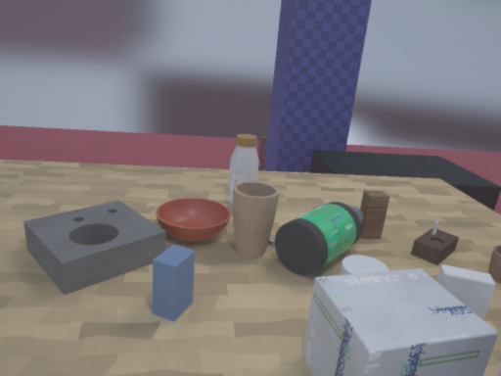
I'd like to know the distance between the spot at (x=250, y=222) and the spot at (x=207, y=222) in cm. 11
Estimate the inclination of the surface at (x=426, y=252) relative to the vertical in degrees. 0
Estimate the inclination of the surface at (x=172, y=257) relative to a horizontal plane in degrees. 0
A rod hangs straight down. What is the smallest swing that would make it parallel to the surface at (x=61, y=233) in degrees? 90
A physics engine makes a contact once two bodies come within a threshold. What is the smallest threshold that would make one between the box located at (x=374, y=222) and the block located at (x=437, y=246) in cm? 5
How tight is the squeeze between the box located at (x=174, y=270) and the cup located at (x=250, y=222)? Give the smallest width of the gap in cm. 10
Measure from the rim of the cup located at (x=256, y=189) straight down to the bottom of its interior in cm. 8
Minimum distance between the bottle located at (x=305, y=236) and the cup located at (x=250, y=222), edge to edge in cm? 1
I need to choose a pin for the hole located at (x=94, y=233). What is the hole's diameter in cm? 5
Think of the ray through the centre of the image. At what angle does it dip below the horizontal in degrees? 20
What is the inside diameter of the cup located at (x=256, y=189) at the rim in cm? 5
